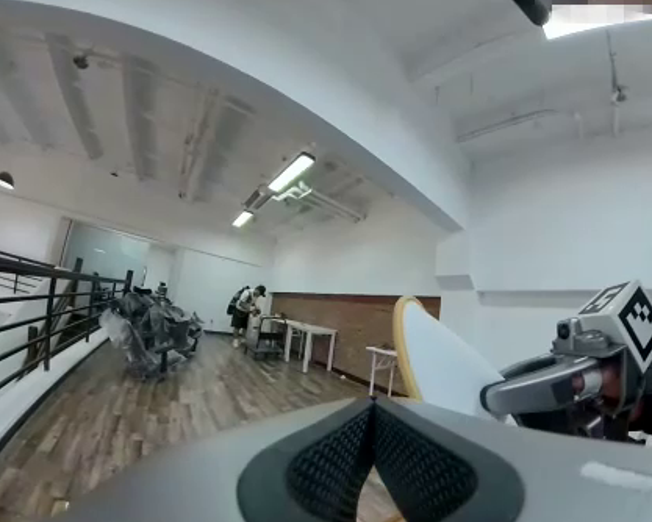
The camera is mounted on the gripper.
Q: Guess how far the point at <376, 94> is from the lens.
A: 161.5 centimeters.
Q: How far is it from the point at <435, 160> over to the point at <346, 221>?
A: 257.3 centimeters.
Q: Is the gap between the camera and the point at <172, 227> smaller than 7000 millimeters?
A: Yes.
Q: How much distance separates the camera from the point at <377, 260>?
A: 359.4 centimeters.
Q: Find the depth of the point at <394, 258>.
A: 332.5 centimeters.
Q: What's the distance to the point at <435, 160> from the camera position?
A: 199.7 centimeters.
